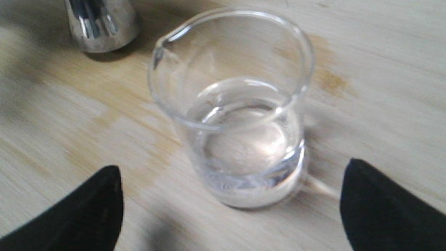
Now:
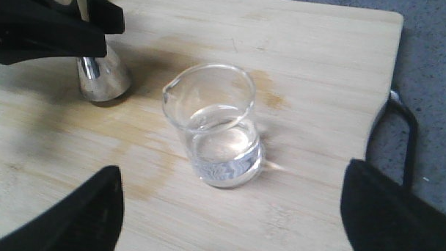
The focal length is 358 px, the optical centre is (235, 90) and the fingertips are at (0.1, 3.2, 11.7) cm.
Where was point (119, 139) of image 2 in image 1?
[107, 106]
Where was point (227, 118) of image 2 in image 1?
[259, 100]
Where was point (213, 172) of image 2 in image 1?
[224, 186]
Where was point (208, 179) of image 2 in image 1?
[215, 191]
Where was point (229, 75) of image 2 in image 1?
[272, 33]
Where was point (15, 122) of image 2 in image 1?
out of view
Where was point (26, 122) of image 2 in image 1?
[0, 65]
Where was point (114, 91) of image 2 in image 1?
[113, 40]
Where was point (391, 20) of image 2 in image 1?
out of view
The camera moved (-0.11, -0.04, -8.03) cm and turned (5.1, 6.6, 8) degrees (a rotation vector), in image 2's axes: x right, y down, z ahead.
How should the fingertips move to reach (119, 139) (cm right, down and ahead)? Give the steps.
Match in image 1: (107, 106)
Lens distortion: small
Without the rotation = (107, 106) rotated by (-5.1, -6.6, -8) degrees = (63, 161)
Shift in x = 63 - 119 = -56 px
Pixels from centre = 63 - 235 = -172 px
Depth = (focal length * move right - pixels from centre * move ahead) / shift = (358 * (-0.11) - (-172) * (-8.03)) / (-56) = (-39.38 - 1381.16) / (-56) = -1420.54 / (-56) = 25.4 cm
Right of the camera = (x - centre x) * depth / focal length = (119 - 235) * 25.4 / 358 = -8.2 cm
Down from the camera = (y - centre y) * depth / focal length = (139 - 90) * 25.4 / 358 = 3.5 cm
Offset = (right, down, depth) - fingertips = (-8.2, 3.5, 25.4) - (0.1, 3.2, 11.7) = (-8.3, 0.3, 13.7) cm
Between the fingers? no
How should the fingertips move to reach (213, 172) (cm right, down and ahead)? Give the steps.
Match in image 1: (224, 186)
Lens distortion: small
Without the rotation = (224, 186) rotated by (-5.1, -6.6, -8) degrees = (198, 226)
Shift in y = 226 - 172 = 54 px
Pixels from centre = 226 - 90 = 136 px
Depth = (focal length * move down - pixels from centre * move ahead) / shift = (358 * (-0.04) - 136 * (-8.03)) / 54 = (-14.32 - (-1092.08)) / 54 = 1077.76 / 54 = 20.0 cm
Right of the camera = (x - centre x) * depth / focal length = (213 - 235) * 20.0 / 358 = -1.2 cm
Down from the camera = (y - centre y) * depth / focal length = (172 - 90) * 20.0 / 358 = 4.6 cm
Offset = (right, down, depth) - fingertips = (-1.2, 4.6, 20.0) - (0.1, 3.2, 11.7) = (-1.3, 1.4, 8.3) cm
Between the fingers? no
